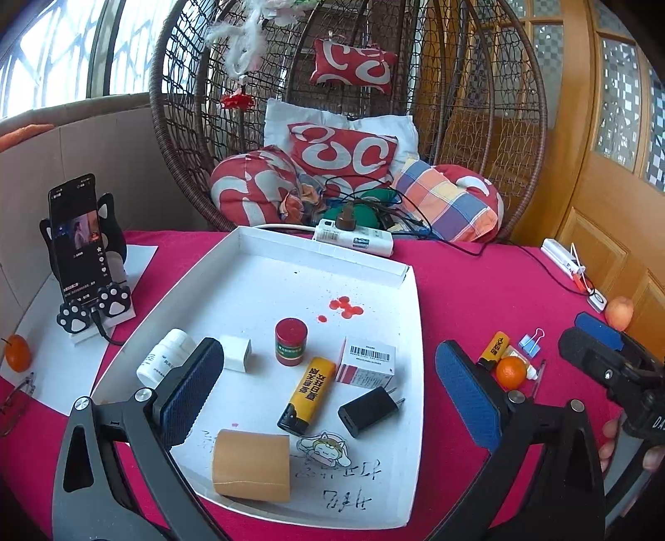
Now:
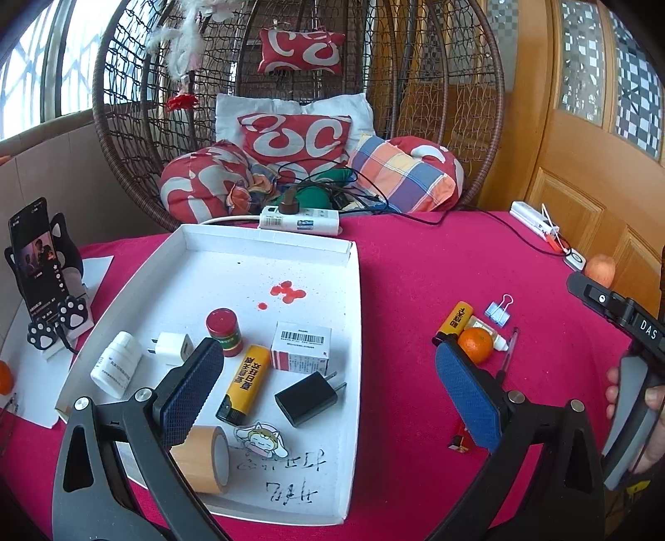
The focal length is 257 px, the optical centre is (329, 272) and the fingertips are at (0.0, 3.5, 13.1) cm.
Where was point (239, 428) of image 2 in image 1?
[304, 438]
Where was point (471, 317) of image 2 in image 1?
[509, 346]
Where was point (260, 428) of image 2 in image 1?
[326, 437]
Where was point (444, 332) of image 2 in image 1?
[485, 358]
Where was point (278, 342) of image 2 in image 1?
[348, 356]
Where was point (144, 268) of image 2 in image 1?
[199, 266]
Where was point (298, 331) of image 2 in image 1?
[366, 347]
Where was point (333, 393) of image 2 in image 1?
[395, 408]
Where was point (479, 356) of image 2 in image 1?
[514, 383]
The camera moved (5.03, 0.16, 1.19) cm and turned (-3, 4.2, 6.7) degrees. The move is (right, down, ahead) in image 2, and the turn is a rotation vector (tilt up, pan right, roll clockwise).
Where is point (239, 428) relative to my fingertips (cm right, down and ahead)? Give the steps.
In image 1: (304, 438)
Lens distortion: too large to triangulate
Depth ~ 15.7 cm
Right of the camera ~ -6.7 cm
Down from the camera ~ 11.7 cm
Offset = (right, down, depth) - fingertips = (-6.7, 11.7, 15.7) - (0.0, 3.5, 13.1) = (-6.7, 8.2, 2.6) cm
Between the fingers? no
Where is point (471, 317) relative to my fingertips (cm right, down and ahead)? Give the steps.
In image 1: (509, 346)
Lens distortion: too large to triangulate
Depth ~ 26.5 cm
Right of the camera ~ 16.8 cm
Down from the camera ~ 5.3 cm
Offset = (right, down, depth) - fingertips = (16.8, 5.3, 26.5) - (0.0, 3.5, 13.1) = (16.8, 1.8, 13.4) cm
Between the fingers? no
